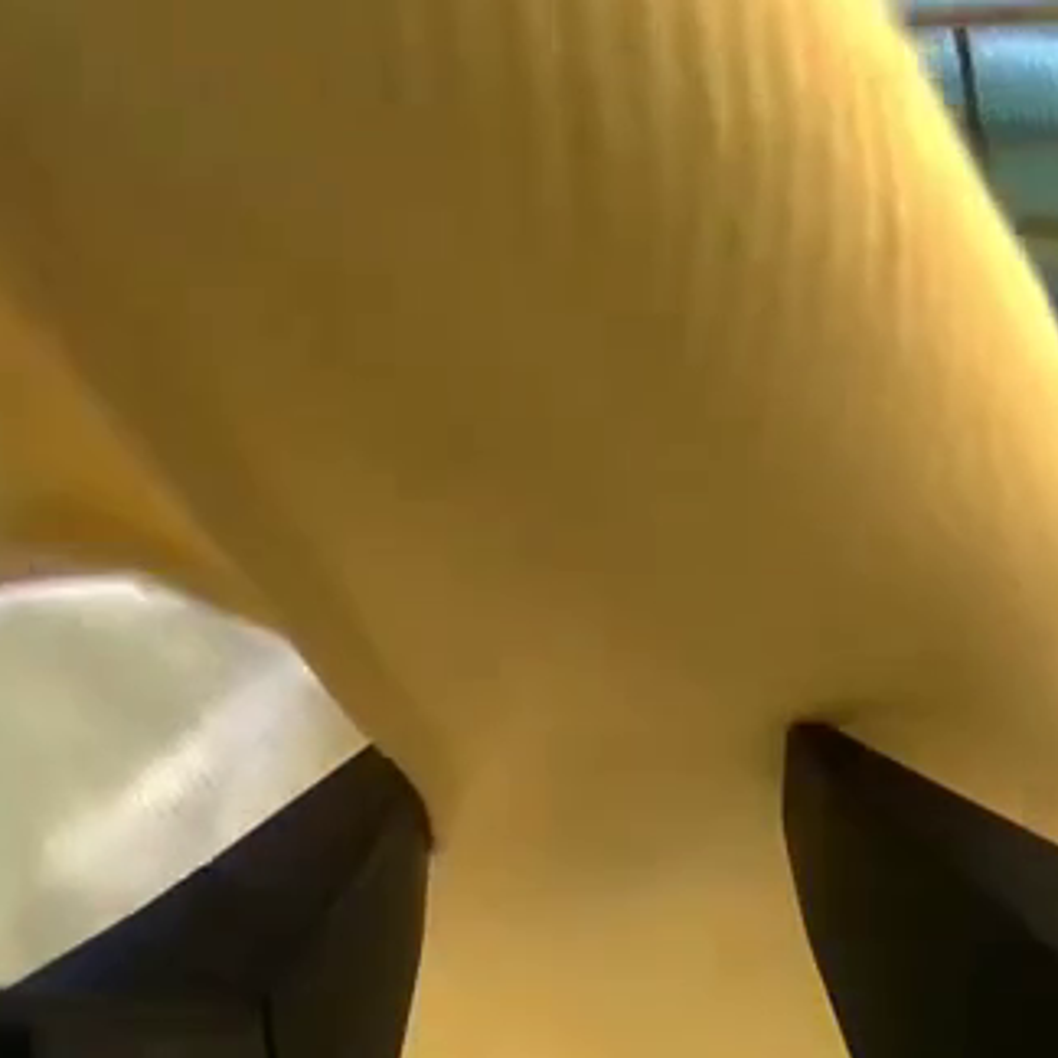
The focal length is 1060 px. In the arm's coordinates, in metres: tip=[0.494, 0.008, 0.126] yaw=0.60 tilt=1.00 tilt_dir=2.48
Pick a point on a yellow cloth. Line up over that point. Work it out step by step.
Yellow cloth: at (475, 324)
Going straight down, the gripper lands at: (621, 768)
Offset right in the picture ≈ 0.008 m, after correcting for the viewing angle (in raw pixels, the point is left of the landing spot)
Offset up in the picture ≈ 0.012 m
Picture right, in the arm's axes = (cos(yaw), sin(yaw)) = (cos(0.60), sin(0.60)) = (0.825, 0.565)
Picture up, in the arm's axes = (-sin(yaw), cos(yaw)) = (-0.565, 0.825)
Move = offset right * picture right + offset up * picture up = 0.008 * (0.825, 0.565) + 0.012 * (-0.565, 0.825) = (0.000, 0.014) m
Goal = tip + move = (0.494, 0.008) + (0.000, 0.014) = (0.494, 0.022) m
Length of the move = sqrt(0.000^2 + 0.014^2) = 0.014 m
Lined up before the move (within 0.02 m)? 0.014 < 0.02, so yes
